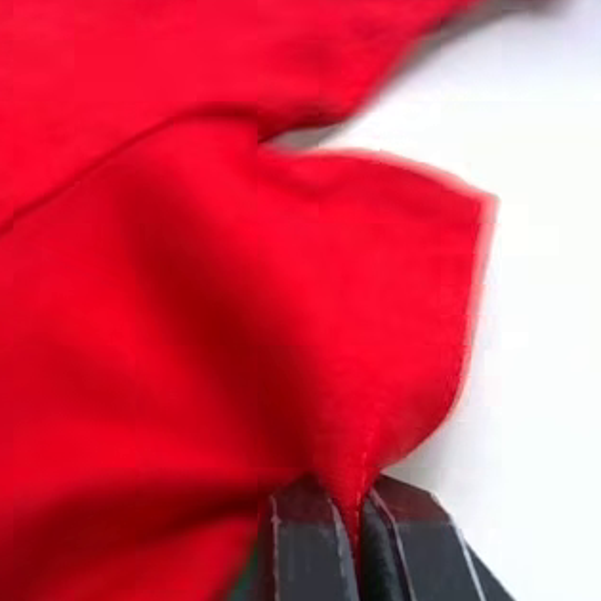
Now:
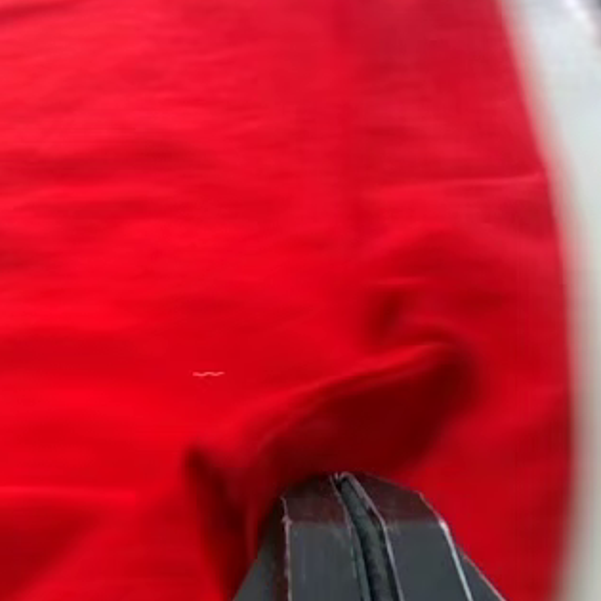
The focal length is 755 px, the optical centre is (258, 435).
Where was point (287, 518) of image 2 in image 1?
on the gripper
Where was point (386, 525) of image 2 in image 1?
on the gripper
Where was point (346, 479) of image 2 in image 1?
on the gripper
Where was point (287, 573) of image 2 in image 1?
on the gripper
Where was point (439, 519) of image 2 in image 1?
on the gripper
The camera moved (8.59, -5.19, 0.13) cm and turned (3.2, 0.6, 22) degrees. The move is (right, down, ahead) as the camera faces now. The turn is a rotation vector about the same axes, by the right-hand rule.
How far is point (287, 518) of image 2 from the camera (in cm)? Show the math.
Match in image 1: it moves with the camera, so can't triangulate
Depth ≈ 7.5 cm
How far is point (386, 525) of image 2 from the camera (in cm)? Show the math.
Match in image 1: it moves with the camera, so can't triangulate
Depth ≈ 7.4 cm
